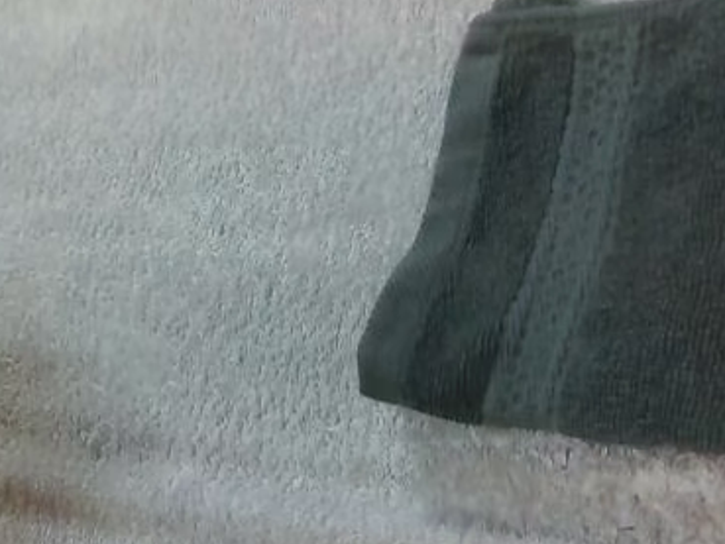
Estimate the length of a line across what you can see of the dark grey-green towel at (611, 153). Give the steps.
True span ≈ 14.0 cm
Edges: (568, 432), (636, 2)
Apparent span = √((636 − 568)² + (432 − 2)²) = 435 px
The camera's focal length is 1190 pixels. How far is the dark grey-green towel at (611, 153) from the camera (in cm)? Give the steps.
Distance = focal length × true span ÷ apparent span = 1190 × 14.0 ÷ 435 = 38.3 cm
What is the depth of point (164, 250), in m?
0.496
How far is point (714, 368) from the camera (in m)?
0.345
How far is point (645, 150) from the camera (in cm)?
37.4
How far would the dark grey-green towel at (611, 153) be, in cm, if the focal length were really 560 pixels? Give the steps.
Distance = focal length × true span ÷ apparent span = 560 × 14.0 ÷ 435 = 18.0 cm
